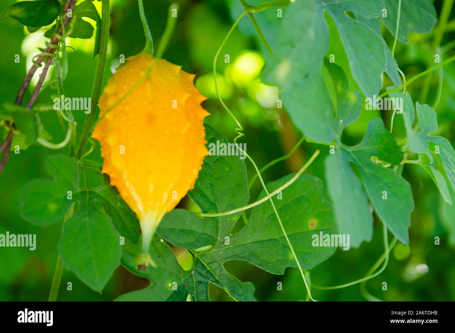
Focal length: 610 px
**Question:** Length of the ripe orange fruit (longest side)?
**Answer:** Somewhere around 7.8 centimetres.

**Question:** Hey, how wide's the ripe orange fruit?
**Answer:** Best guess: 4.2 centimetres.

**Question:** Let's figure out how wide the green leaf at pixel <242, 243> is.
**Answer:** That'd be about 7.7 centimetres.

**Question:** Checking: how far is the ripe orange fruit at pixel <151, 138> from the green leaf at pixel <242, 243>?
**Answer:** That's roughly 6.9 centimetres.

